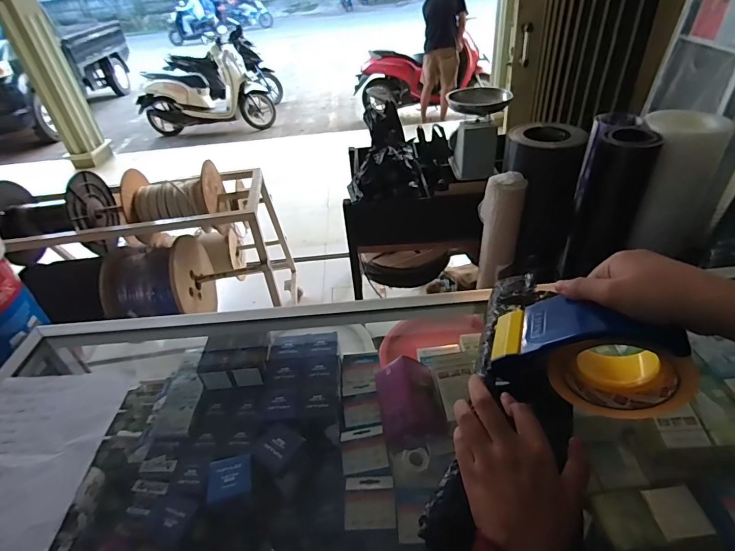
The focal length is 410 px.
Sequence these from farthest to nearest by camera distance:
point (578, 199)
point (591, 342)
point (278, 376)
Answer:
point (578, 199) → point (278, 376) → point (591, 342)

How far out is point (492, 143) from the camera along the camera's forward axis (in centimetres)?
174.3

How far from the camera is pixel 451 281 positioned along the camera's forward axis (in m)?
2.289

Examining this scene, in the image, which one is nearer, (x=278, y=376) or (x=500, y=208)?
(x=278, y=376)

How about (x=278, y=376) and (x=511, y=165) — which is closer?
(x=278, y=376)

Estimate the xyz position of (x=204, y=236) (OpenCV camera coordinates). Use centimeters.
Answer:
(-77.8, -18.4, 193.3)

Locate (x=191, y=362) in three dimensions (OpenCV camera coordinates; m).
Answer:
(-0.276, 0.138, 0.637)

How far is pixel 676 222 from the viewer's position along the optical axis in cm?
156.5

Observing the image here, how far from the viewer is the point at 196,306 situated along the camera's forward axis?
143.6cm

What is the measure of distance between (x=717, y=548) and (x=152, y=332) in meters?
0.768

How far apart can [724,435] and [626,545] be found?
181 millimetres

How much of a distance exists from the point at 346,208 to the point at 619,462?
130.8cm

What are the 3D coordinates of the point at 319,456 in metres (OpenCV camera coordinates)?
(-0.066, 0.249, 0.558)

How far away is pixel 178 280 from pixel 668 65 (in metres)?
2.255

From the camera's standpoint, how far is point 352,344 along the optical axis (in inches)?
42.06

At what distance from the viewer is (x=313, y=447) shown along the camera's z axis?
54.5 centimetres

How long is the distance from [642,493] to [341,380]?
423mm

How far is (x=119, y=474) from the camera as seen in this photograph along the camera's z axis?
1.976ft

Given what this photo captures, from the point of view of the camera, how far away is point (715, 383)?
0.544 meters

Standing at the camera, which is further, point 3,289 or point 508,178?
point 508,178

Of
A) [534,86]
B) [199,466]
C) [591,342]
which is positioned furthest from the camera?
[534,86]

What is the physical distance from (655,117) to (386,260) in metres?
1.193

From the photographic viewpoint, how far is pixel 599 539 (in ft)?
1.525
